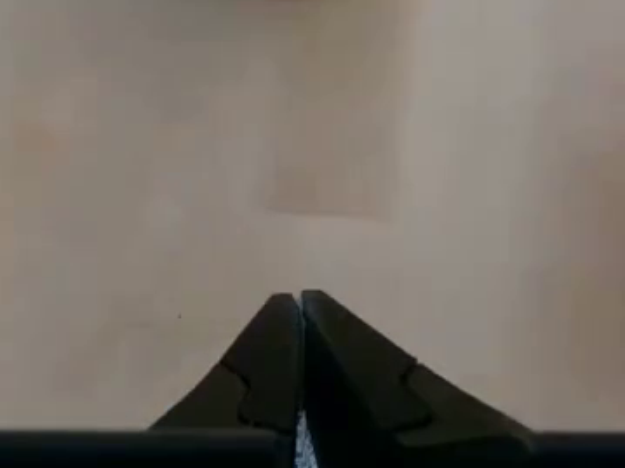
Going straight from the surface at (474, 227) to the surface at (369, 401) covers 15.6 centimetres.
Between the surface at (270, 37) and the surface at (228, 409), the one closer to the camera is the surface at (228, 409).
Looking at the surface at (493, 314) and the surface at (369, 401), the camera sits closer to the surface at (369, 401).
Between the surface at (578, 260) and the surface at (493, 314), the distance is 3.7 centimetres.
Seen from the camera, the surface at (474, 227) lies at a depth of 21.2 centimetres.
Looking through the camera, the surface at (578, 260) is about 21.7 centimetres away.
